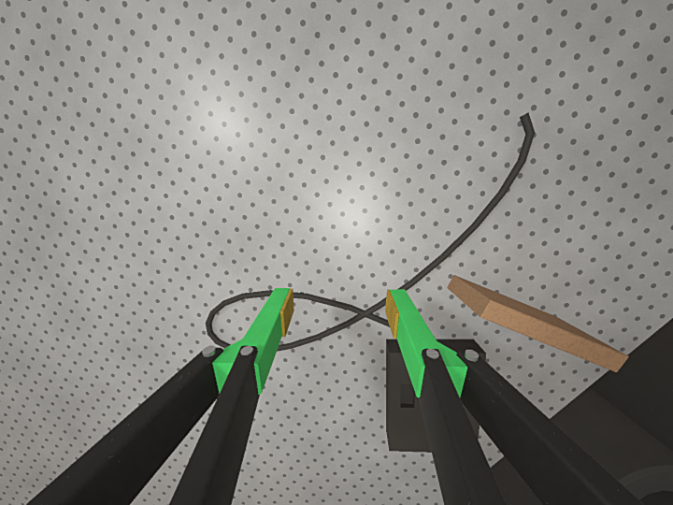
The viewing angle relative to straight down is 12°.
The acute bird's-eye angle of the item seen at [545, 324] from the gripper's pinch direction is 21°.
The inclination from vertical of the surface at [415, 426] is 90°.
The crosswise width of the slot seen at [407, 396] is 0.5 inches.
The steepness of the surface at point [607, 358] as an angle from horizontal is 0°.
